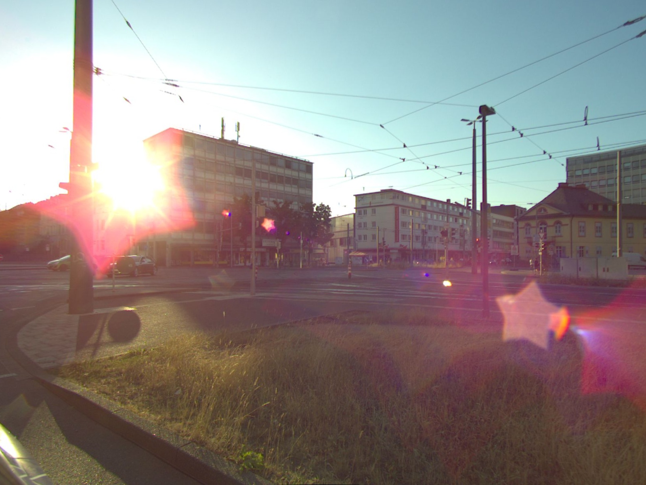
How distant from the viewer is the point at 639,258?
2418 inches

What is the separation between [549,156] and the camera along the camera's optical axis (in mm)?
16254

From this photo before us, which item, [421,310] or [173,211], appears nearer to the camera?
[421,310]

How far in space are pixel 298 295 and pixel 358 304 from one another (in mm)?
3498

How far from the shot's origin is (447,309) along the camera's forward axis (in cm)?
1004

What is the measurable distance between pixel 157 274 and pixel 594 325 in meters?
27.9

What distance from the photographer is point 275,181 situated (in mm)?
72477

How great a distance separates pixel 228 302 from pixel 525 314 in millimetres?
7880

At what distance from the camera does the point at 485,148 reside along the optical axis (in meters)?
8.90

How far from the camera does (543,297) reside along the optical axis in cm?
1381

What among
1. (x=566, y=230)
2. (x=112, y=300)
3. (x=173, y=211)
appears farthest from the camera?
(x=566, y=230)

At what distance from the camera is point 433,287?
62.2 ft

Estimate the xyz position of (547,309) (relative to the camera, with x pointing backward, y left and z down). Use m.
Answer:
(-10.06, -5.61, 1.62)

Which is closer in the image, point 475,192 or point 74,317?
point 74,317

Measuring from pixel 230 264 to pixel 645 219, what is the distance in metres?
74.0

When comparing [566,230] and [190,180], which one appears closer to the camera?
[190,180]

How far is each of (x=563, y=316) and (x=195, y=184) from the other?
5848cm

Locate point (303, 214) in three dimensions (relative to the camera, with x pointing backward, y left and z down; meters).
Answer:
(-77.09, 3.75, -5.28)

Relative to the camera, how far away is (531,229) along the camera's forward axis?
245 feet

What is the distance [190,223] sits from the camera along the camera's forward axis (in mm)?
60028

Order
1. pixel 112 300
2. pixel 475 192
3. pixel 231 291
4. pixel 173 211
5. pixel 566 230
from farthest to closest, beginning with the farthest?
pixel 566 230
pixel 173 211
pixel 475 192
pixel 231 291
pixel 112 300

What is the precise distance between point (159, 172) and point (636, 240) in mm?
82068

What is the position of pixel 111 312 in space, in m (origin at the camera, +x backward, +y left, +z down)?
(-9.84, 5.16, 1.66)
